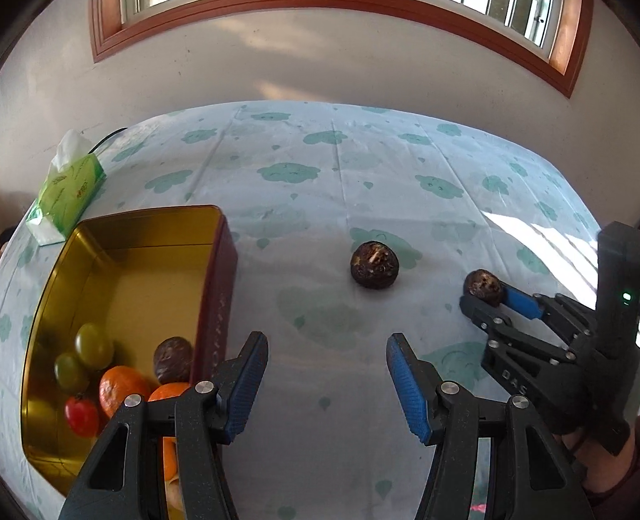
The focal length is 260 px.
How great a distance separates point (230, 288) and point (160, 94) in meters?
0.760

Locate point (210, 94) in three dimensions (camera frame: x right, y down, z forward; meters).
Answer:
(-0.314, -0.474, 0.569)

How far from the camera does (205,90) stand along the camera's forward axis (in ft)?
1.835

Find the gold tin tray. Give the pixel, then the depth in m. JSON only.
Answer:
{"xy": [128, 227], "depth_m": 0.185}

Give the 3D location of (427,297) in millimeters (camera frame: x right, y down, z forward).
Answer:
(89, 30, 198)

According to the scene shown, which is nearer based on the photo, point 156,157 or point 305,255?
point 305,255

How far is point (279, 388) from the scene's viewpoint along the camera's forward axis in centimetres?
15.2

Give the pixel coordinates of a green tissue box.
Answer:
(66, 197)

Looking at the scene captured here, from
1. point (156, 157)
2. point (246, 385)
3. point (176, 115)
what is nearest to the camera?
point (246, 385)

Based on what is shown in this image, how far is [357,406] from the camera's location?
0.146 m

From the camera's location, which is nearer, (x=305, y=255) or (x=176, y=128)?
(x=305, y=255)

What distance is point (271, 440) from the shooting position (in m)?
0.130

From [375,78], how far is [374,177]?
45.9 centimetres

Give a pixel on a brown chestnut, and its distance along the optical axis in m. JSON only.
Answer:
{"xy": [173, 359], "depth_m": 0.132}

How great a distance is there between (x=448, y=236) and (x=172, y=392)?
270 mm

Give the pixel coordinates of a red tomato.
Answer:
[81,414]

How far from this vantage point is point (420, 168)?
314 mm

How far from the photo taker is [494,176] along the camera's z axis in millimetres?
334

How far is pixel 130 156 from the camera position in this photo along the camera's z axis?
0.324 metres

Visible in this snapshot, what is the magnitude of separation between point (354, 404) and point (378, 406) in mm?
17

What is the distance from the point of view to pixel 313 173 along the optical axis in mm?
287
